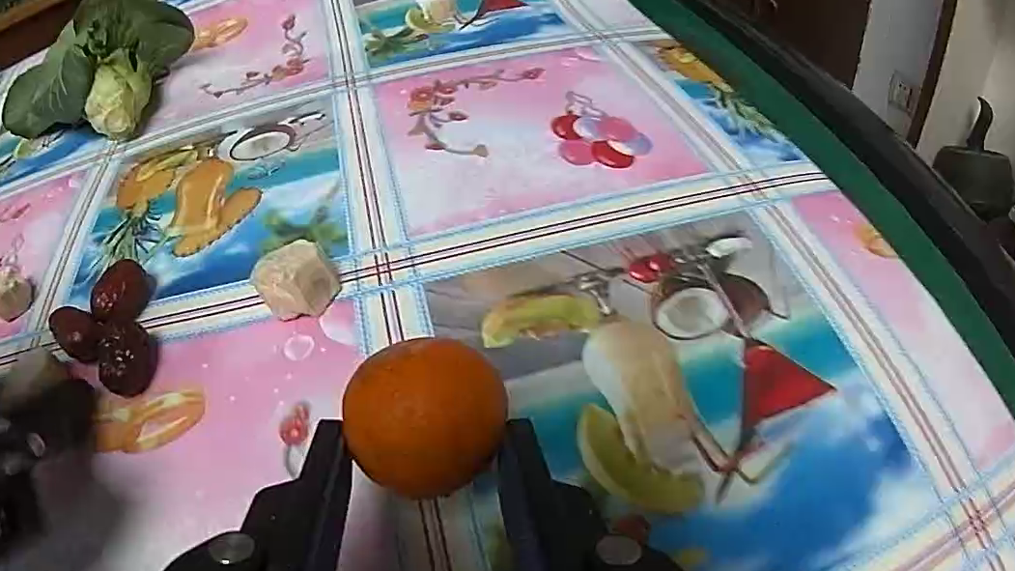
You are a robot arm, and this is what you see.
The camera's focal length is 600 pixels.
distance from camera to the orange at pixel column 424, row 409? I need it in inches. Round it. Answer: about 4 in
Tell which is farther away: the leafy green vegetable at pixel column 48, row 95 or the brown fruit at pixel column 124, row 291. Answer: the leafy green vegetable
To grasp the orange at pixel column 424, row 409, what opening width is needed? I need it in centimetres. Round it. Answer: about 3 cm
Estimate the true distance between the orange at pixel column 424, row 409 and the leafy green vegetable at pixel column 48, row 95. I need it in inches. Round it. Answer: about 13 in
